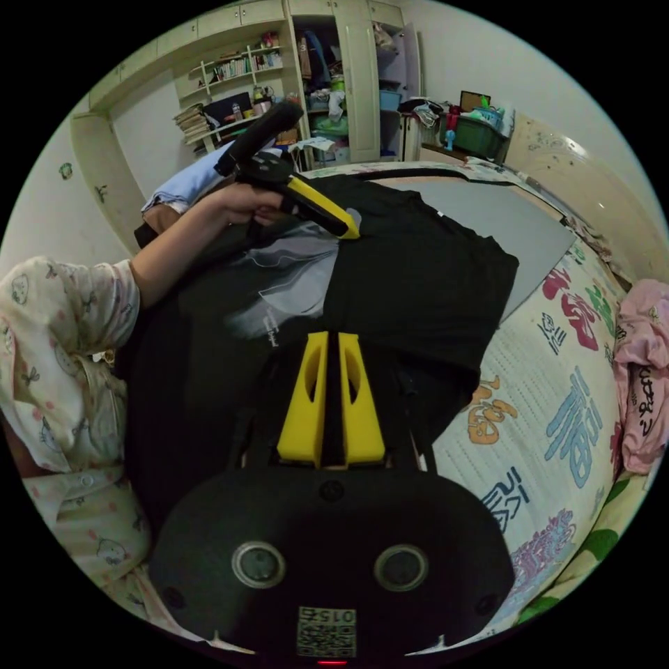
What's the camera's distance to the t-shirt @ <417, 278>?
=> 33.6 cm
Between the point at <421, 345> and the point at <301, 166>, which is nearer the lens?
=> The point at <421, 345>
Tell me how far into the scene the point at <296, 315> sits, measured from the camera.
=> 31.6 cm
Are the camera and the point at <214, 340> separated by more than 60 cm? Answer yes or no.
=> No
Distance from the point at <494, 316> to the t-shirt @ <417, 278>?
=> 15.5 cm
